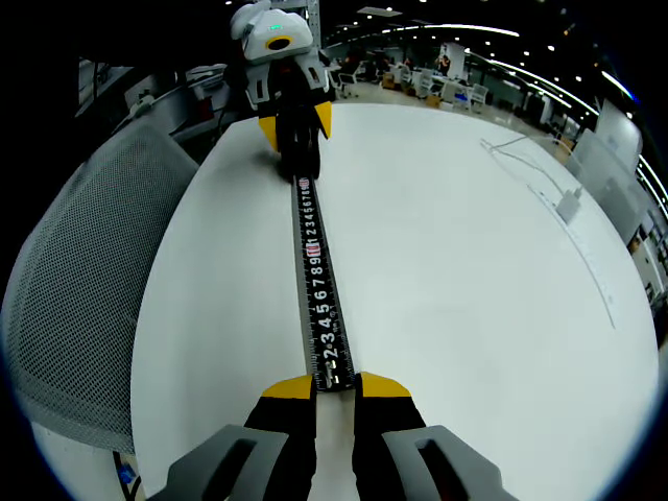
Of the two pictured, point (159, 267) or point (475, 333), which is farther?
point (159, 267)

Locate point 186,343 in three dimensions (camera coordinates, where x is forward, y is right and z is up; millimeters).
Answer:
(136, -116, -60)

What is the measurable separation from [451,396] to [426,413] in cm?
2.0

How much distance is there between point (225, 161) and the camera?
0.308 m

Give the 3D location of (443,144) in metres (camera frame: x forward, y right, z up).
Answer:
(0.295, 0.178, 0.202)

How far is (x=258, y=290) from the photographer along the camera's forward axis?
0.530 ft

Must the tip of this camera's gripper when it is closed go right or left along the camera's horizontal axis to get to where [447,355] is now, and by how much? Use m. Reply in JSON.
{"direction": "right", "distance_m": 0.070}

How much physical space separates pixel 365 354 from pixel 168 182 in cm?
38.0

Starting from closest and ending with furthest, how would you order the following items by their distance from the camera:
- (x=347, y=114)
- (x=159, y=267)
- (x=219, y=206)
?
(x=159, y=267), (x=219, y=206), (x=347, y=114)

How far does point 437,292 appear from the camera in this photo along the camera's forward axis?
0.500 feet

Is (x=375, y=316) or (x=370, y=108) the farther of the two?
(x=370, y=108)

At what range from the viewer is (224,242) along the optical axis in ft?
0.631

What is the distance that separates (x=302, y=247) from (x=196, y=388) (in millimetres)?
137

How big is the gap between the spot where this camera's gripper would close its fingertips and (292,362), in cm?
3.2

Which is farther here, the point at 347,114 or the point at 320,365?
the point at 347,114

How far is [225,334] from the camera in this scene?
0.464 feet

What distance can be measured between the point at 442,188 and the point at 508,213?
9.3 centimetres

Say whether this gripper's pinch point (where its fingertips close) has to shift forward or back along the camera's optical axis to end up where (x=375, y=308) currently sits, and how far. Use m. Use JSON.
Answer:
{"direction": "forward", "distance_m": 0.023}

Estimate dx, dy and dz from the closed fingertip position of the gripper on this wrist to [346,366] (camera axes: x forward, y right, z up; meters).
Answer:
(-0.007, 0.002, 0.004)

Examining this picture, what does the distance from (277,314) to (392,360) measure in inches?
3.32

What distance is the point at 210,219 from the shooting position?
0.216 metres

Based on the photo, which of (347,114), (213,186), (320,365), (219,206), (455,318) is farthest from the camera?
(347,114)

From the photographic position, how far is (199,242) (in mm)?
196

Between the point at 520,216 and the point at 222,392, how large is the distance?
0.350m

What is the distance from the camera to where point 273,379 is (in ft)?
0.405

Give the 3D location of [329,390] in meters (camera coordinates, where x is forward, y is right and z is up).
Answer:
(0.111, -0.004, -0.070)

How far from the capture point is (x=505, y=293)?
0.147 metres
